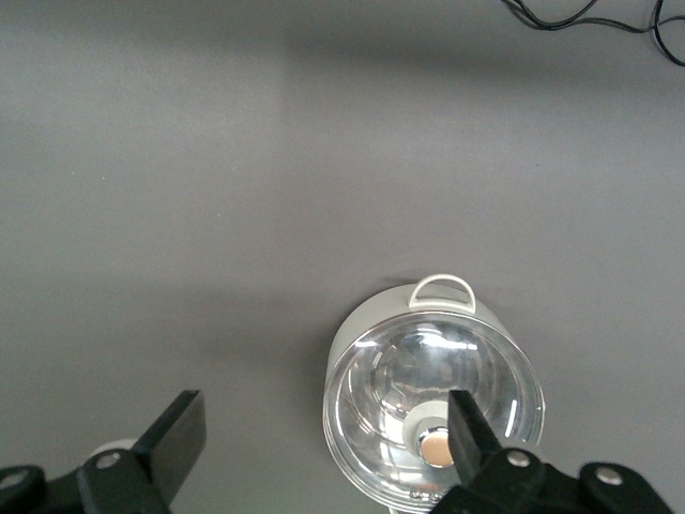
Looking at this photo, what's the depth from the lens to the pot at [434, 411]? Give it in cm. 41.3 cm.
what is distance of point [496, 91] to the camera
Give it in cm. 51.9 cm.
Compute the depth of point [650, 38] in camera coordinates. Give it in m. 0.503 m.
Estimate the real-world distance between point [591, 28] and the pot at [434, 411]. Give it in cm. 49.4 cm.
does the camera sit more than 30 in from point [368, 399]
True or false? False.
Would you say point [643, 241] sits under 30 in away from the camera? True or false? True.
